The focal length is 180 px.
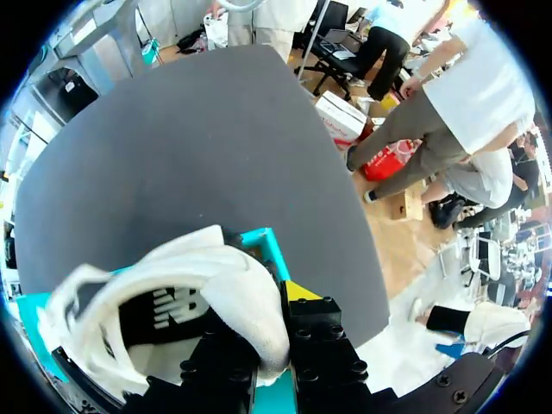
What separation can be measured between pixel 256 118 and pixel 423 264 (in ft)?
6.089

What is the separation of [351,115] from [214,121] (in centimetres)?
114.6

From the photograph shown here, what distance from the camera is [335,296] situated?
329mm

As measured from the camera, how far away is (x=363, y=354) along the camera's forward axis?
1.013 meters

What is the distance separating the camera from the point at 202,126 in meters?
0.358

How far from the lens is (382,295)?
13.59 inches

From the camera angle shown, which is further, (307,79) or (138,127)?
(307,79)

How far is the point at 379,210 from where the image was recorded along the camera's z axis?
1.267 meters

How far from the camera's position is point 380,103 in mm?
1184

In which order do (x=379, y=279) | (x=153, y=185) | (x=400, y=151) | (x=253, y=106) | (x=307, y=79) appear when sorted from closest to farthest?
(x=153, y=185) < (x=379, y=279) < (x=253, y=106) < (x=400, y=151) < (x=307, y=79)

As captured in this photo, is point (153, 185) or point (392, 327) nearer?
point (153, 185)

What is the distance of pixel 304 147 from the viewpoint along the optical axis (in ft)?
1.258

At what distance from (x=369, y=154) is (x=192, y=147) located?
1.107m

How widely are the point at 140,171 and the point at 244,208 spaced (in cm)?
25.5

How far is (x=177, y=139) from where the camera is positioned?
0.343 metres

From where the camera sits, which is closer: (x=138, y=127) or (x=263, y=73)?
(x=138, y=127)

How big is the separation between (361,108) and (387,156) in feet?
1.605

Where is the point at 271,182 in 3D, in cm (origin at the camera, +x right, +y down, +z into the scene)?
(-0.6, -5.7, 35.5)

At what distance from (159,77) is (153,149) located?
0.307m

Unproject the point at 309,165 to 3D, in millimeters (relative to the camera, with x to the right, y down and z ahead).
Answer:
(74, -98, 376)

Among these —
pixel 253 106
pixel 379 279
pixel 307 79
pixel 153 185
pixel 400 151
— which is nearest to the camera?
pixel 153 185

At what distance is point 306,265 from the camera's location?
13.15 inches

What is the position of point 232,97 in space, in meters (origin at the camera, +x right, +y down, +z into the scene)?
(-0.106, -0.288, 0.386)
